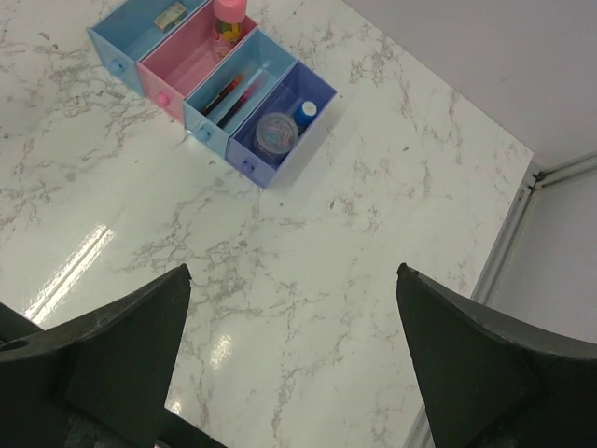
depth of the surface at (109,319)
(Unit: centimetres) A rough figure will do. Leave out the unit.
9
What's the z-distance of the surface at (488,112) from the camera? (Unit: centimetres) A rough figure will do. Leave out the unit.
69
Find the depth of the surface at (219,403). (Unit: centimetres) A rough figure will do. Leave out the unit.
47
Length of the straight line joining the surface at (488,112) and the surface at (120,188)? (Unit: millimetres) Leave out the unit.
654
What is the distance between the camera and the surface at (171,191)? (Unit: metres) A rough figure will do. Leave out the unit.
0.51
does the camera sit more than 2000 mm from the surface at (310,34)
no
